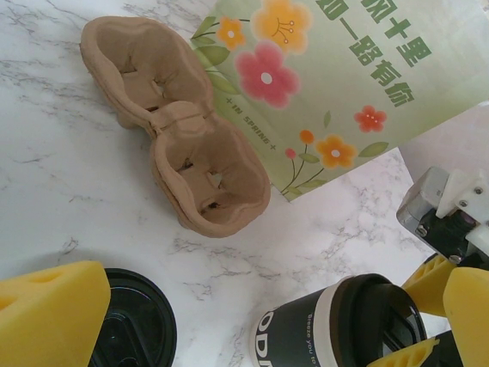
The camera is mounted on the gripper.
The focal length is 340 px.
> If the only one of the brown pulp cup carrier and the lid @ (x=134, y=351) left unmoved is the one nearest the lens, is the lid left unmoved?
yes
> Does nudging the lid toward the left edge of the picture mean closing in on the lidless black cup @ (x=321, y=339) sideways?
no
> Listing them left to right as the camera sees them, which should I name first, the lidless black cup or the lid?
the lid
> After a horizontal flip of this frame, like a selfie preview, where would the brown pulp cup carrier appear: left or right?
right
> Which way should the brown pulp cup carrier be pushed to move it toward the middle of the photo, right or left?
right
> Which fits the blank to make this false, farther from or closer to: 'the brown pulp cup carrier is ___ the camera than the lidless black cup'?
closer to
